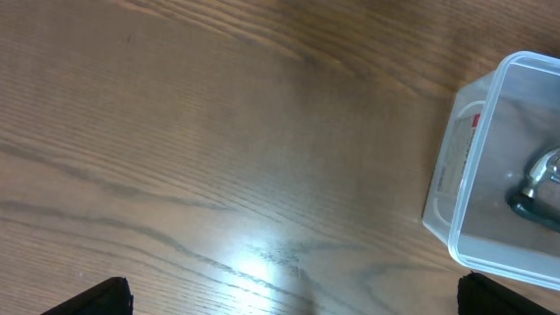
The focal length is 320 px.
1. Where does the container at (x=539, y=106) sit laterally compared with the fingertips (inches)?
Around 10.4 in right.
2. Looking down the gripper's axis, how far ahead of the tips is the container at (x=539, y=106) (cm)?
Looks like 28.4 cm.
